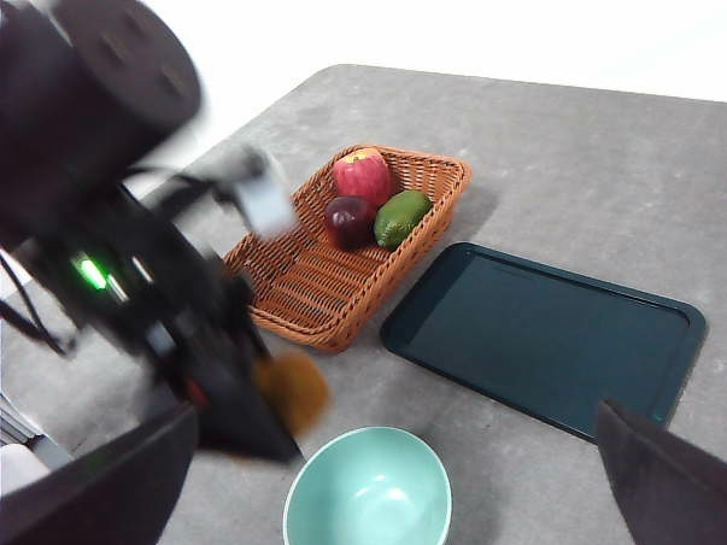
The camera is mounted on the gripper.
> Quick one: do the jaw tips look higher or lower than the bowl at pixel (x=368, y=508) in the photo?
In the photo, the jaw tips appear higher than the bowl at pixel (x=368, y=508).
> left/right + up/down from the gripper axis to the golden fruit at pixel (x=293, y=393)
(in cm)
Go 5.7 centimeters to the left and 9.2 centimeters down.
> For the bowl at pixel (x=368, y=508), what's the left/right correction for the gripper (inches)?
Just about 0.9 inches to the left.
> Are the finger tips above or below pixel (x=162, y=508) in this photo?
In the photo, the finger tips are above pixel (x=162, y=508).
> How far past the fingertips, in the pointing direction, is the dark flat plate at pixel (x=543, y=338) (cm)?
35.1 centimeters or so.
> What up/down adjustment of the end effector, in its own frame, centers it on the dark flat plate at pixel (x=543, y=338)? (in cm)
You'd move 15.5 centimeters down.
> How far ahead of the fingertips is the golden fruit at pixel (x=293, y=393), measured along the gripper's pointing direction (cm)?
Around 15.6 centimeters to go.
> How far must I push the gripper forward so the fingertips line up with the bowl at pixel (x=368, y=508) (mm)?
Something like 234 millimeters.
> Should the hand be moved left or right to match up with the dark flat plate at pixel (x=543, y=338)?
I'd say right.
